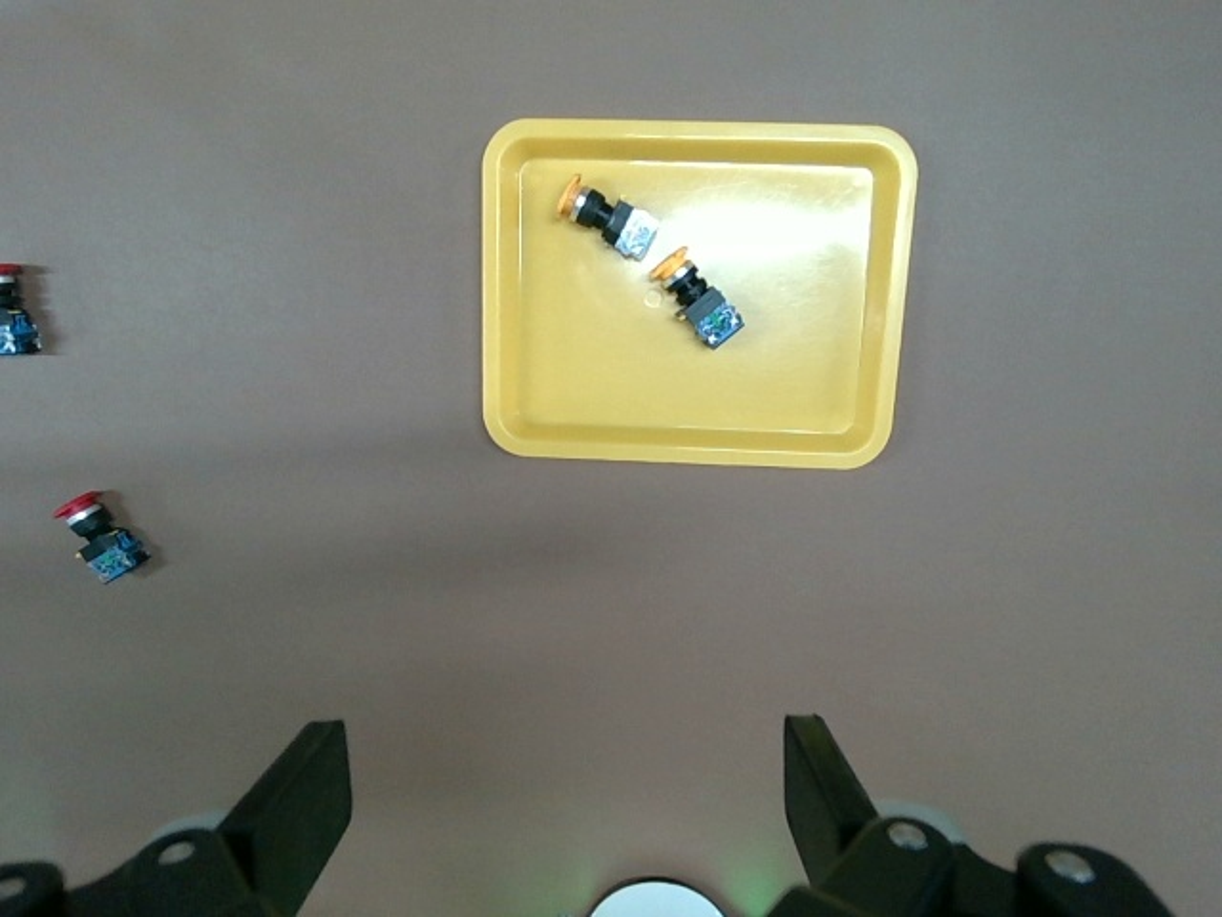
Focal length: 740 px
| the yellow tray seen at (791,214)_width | 33 cm |
